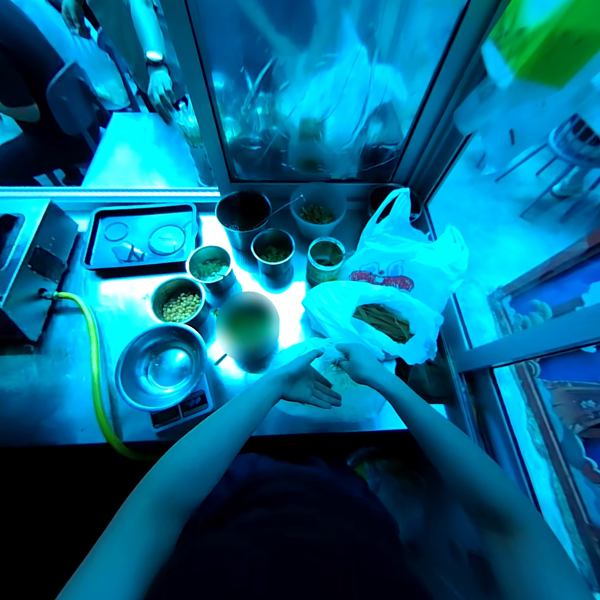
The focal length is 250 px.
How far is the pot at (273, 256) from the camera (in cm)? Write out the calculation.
Edges: (273, 228), (273, 292)
Physical span ~ 20.0 cm
Span in pixels = 292 - 228 = 64 px
Depth = focal length * physical span / span in pixels = 250 * 20.0 / 64 = 78.1 cm
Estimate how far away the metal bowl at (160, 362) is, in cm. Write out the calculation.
Edges: (115, 367), (205, 367)
Physical span ~ 20.8 cm
Span in pixels = 205 - 115 = 90 px
Depth = focal length * physical span / span in pixels = 250 * 20.8 / 90 = 57.8 cm
